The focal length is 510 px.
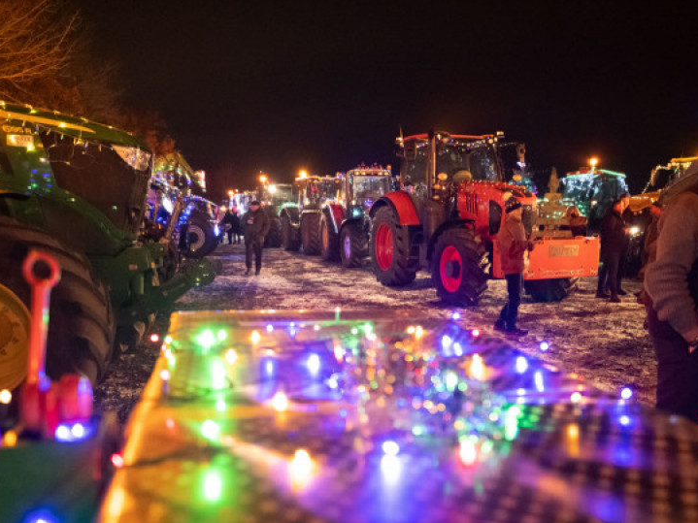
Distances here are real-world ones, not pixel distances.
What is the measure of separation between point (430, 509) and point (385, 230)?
973 centimetres

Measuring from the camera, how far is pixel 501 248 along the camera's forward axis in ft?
20.6

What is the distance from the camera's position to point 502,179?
919 centimetres

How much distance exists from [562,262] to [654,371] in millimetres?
3343

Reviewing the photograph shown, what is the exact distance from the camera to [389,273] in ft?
32.0

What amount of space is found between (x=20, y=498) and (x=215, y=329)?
41.3 inches

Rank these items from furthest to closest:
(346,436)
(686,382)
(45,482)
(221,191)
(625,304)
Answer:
(221,191) → (625,304) → (686,382) → (346,436) → (45,482)

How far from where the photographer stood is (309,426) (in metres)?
1.16

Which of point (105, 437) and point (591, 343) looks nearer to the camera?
point (105, 437)

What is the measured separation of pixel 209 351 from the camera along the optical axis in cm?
161

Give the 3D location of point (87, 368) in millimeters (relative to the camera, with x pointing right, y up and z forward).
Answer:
(-1730, -712, 3535)

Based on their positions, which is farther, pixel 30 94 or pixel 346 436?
pixel 30 94

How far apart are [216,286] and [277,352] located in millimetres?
8761

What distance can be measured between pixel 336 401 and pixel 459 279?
6.91 m

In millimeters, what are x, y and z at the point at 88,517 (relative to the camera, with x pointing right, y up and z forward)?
(-418, -415, 858)

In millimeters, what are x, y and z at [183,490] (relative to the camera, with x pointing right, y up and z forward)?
(-275, -385, 878)

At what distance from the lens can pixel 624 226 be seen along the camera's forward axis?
863 centimetres

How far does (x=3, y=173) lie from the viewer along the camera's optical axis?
4.33 metres

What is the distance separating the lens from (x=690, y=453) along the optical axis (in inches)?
38.8

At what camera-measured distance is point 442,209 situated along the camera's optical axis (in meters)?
8.79

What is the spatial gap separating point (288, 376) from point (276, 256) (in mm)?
15992

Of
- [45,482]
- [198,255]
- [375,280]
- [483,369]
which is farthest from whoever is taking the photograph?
[198,255]

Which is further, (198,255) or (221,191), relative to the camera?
(221,191)
